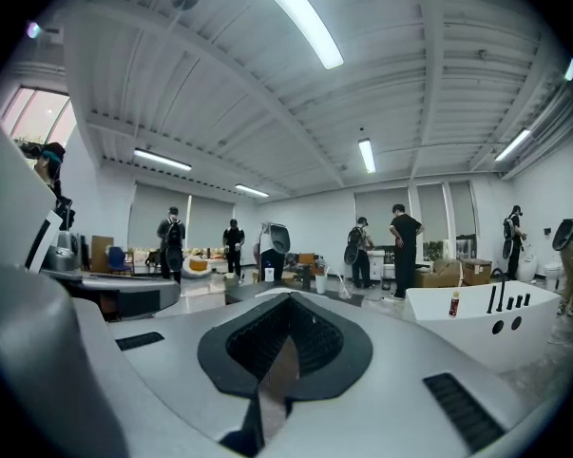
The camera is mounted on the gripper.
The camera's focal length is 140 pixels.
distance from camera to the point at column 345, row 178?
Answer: 380 centimeters
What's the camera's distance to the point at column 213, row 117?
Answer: 167 centimeters
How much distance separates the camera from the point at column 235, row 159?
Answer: 291 centimeters
